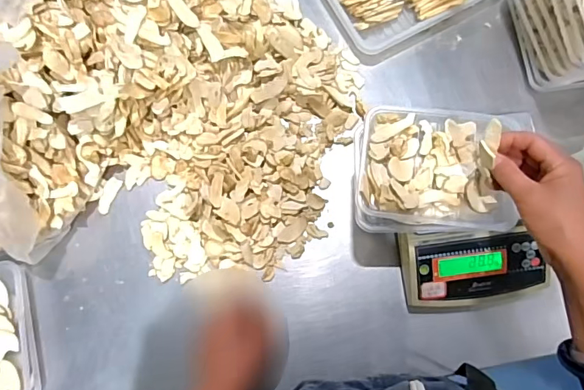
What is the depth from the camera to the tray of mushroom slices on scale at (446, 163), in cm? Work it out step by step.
Edges: (354, 215), (518, 216)
True size parallel to the image plane ≈ 19.3 cm
Apparent size = sqrt((518 - 354)^2 + (216 - 215)^2) = 164 px
Focal length ≈ 450 px
Distance from the camera = focal length * true size / apparent size = 450 * 19.3 / 164 = 53.0 cm
